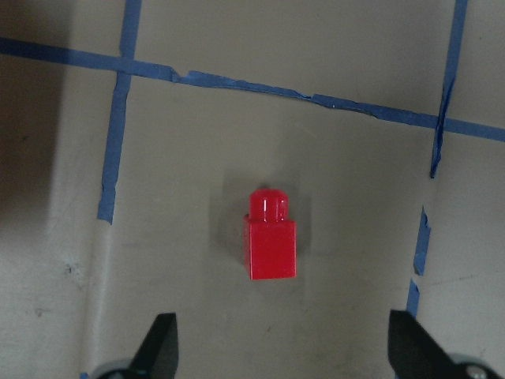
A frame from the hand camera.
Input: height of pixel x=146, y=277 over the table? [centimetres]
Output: 0.0 cm
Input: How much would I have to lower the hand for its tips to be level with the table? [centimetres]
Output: 10.8 cm
